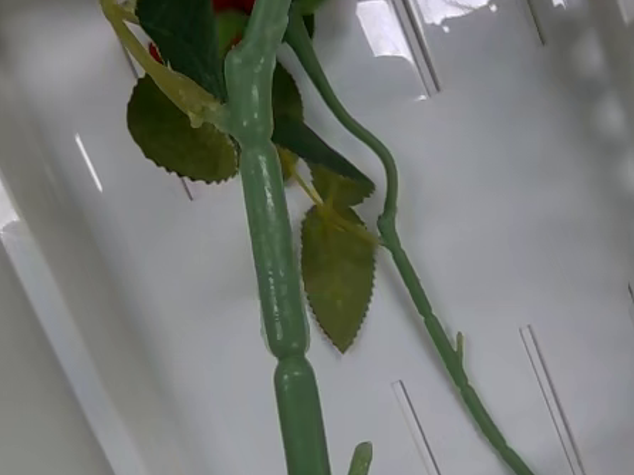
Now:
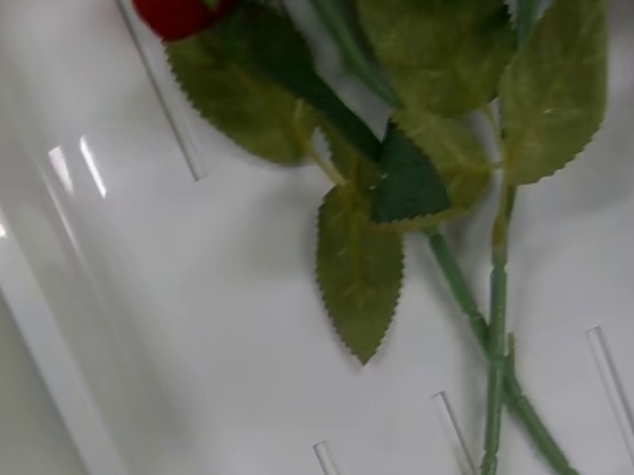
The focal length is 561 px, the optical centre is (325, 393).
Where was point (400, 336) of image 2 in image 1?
[367, 333]
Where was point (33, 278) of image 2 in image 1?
[56, 280]
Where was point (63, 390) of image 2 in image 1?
[81, 376]
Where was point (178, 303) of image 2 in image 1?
[177, 303]
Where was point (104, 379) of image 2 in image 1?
[115, 367]
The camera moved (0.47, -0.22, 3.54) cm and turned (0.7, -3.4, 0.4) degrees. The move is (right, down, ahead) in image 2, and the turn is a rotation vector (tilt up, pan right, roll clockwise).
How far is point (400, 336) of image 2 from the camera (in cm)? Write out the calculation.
Match in image 1: (367, 333)
Lens distortion: small
Corrected for the turn = (367, 333) rotated by (-0.7, 3.4, -0.4) degrees = (400, 339)
Disparity in y = 339 - 336 = 3 px, too small to triangulate
Depth by eye ~ 20.1 cm
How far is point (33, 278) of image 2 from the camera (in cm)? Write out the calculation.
Match in image 1: (56, 280)
Lens distortion: small
Corrected for the turn = (56, 280) rotated by (-0.7, 3.4, -0.4) degrees = (96, 292)
Disparity in x = 96 - 33 = 63 px
Pixels from centre = 96 - 325 = -229 px
Depth = (focal length * move right - pixels from centre * move ahead) / disparity = (561 * 0.47 - (-229) * 3.54) / 63 = (263.67 - (-810.66)) / 63 = 1074.33 / 63 = 17.1 cm
